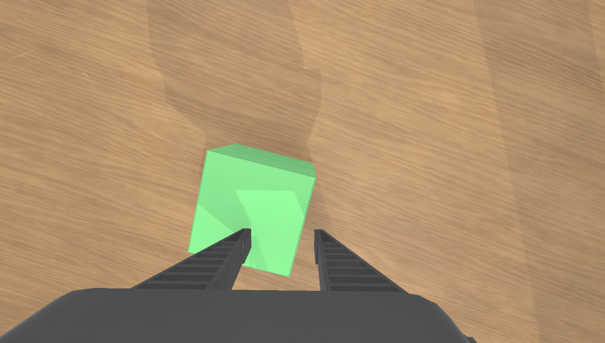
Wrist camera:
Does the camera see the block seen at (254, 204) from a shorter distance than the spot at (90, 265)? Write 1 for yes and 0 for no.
1
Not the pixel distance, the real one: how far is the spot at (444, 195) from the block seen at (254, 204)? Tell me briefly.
They're about 14.3 cm apart.
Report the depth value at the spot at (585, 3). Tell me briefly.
It's roughly 16.4 cm from the lens.
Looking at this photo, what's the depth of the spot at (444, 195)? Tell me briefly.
The camera is 18.7 cm from the spot at (444, 195).
